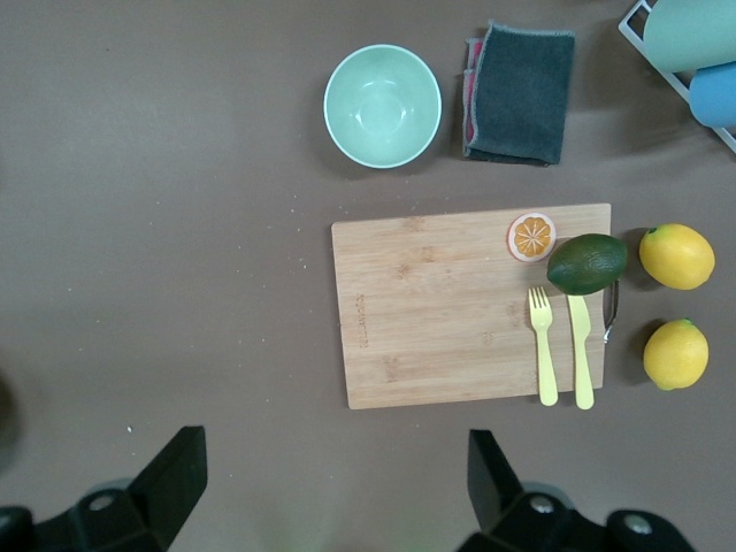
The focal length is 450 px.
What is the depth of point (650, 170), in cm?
52.5
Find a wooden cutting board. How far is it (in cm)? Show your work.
Location: (460, 311)
Endpoints: (470, 213), (484, 397)
Apparent size = sqrt((484 - 470)^2 + (397 - 213)^2) = 185 px
Actual size ≈ 23.8 cm
Depth = focal length * actual size / apparent size = 450 * 23.8 / 185 = 57.9 cm
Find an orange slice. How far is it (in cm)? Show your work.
Location: (531, 237)
Endpoints: (507, 236), (556, 236)
Apparent size = 556 - 507 = 49 px
Actual size ≈ 5.7 cm
Depth = focal length * actual size / apparent size = 450 * 5.7 / 49 = 52.3 cm
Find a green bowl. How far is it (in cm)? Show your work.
Location: (381, 106)
Endpoints: (382, 44), (382, 168)
Apparent size = 168 - 44 = 124 px
Actual size ≈ 12.2 cm
Depth = focal length * actual size / apparent size = 450 * 12.2 / 124 = 44.3 cm
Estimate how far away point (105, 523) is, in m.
0.098
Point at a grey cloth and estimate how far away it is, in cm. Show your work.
Location: (519, 92)
Endpoints: (463, 88), (567, 101)
Apparent size = sqrt((567 - 463)^2 + (101 - 88)^2) = 105 px
Actual size ≈ 11.8 cm
Depth = focal length * actual size / apparent size = 450 * 11.8 / 105 = 50.6 cm
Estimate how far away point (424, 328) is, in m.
0.549
